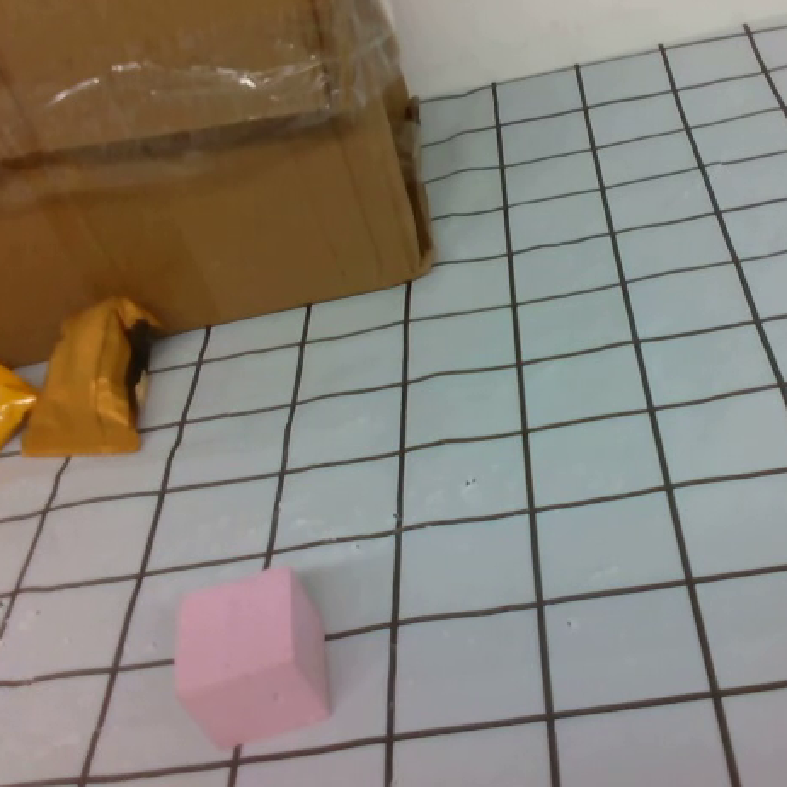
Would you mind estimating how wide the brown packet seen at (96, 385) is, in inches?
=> 1.7in
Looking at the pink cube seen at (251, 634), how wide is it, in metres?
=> 0.050m or so.
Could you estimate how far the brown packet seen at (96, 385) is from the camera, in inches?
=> Looks like 17.0in.
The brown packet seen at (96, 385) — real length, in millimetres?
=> Probably 66mm.
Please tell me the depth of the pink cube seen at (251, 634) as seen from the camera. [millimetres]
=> Maybe 326mm.
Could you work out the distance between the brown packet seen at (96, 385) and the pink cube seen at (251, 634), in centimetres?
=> I get 15.9cm.
